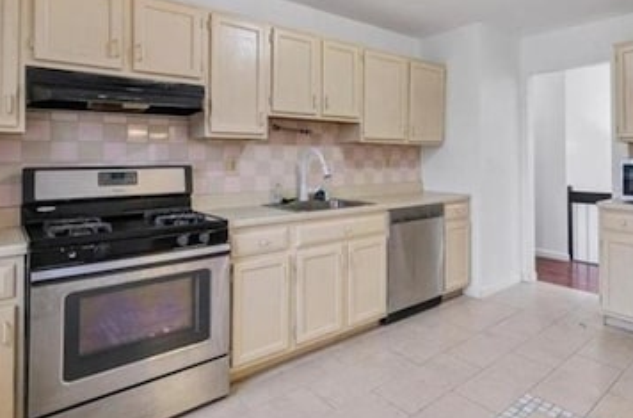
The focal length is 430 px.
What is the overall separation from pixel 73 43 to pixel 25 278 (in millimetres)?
1149

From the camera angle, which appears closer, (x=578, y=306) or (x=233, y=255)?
(x=233, y=255)

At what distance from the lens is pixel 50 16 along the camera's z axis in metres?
2.36

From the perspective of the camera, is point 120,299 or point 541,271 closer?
point 120,299

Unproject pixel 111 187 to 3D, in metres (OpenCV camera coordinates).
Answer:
(-1.12, -0.15, 2.79)

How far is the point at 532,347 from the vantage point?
2868 millimetres

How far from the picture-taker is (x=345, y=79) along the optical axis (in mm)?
3395

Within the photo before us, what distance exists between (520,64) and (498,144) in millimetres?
958

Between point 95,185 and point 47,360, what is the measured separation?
94 centimetres

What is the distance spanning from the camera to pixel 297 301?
2972 mm

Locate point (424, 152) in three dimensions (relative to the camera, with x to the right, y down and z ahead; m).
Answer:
(1.17, -0.61, 4.42)

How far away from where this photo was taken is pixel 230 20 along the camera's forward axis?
9.29ft

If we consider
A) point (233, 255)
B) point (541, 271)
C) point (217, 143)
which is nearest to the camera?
point (233, 255)

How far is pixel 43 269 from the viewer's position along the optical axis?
2.16m

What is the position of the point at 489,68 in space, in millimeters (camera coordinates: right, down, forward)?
(1681, -1362, 3792)

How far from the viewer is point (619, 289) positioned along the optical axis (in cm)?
295

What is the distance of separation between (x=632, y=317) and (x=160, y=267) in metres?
3.16

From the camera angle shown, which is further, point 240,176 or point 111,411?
point 240,176

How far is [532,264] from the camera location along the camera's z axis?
14.2 feet

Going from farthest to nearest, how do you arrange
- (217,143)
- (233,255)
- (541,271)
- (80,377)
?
(541,271)
(217,143)
(233,255)
(80,377)

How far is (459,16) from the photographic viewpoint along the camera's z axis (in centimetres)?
354

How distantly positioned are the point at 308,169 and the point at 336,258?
868 millimetres

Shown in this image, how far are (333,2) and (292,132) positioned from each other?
43.7 inches
